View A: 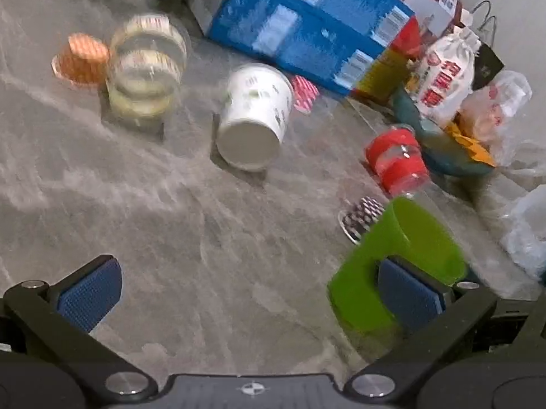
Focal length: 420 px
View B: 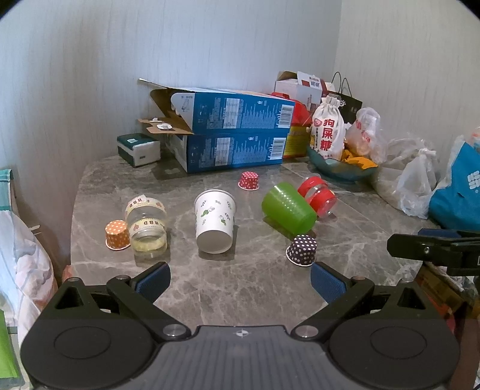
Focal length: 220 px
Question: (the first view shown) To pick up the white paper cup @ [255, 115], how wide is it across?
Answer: Approximately 5.6cm.

